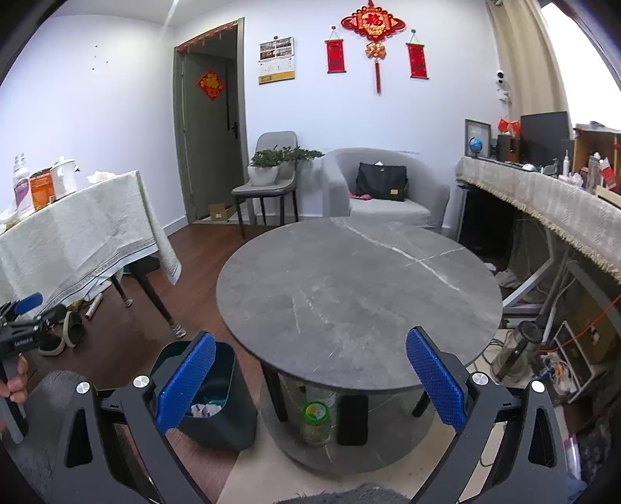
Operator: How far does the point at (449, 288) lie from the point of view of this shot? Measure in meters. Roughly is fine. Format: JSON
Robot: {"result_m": 0.3}
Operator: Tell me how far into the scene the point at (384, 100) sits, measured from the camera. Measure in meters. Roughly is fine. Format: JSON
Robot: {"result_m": 1.4}
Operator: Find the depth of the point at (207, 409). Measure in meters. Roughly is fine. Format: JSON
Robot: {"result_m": 0.6}
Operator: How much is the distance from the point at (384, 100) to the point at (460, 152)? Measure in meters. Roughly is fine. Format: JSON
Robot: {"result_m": 0.7}
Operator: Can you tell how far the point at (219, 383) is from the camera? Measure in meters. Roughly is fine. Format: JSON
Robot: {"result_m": 0.6}
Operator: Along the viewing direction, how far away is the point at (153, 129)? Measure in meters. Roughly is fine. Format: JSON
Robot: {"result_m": 1.7}
